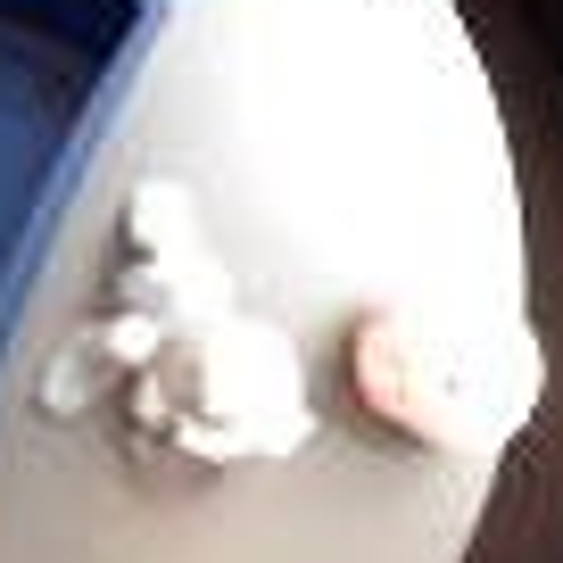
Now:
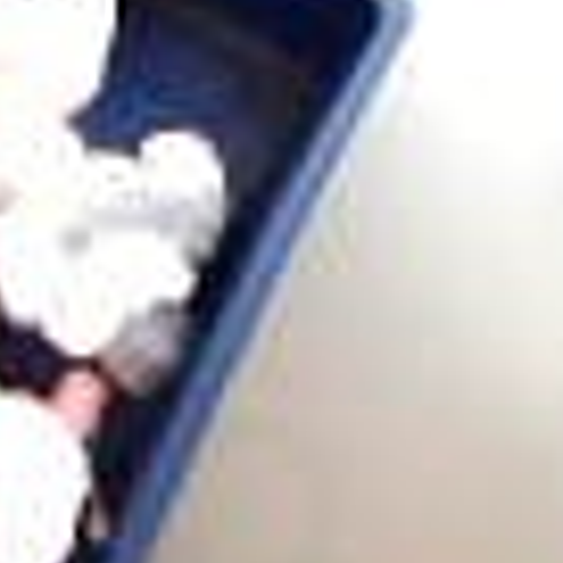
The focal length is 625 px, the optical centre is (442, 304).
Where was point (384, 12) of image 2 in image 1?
[143, 9]
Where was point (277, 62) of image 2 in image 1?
[75, 70]
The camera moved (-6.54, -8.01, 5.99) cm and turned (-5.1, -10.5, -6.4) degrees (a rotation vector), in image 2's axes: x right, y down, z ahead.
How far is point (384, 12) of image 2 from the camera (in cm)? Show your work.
In image 1: (143, 9)
Lens distortion: too large to triangulate
Depth by eye ≈ 26.9 cm
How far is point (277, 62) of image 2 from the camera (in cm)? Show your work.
In image 1: (75, 70)
Lens distortion: too large to triangulate
Depth by eye ≈ 33.5 cm
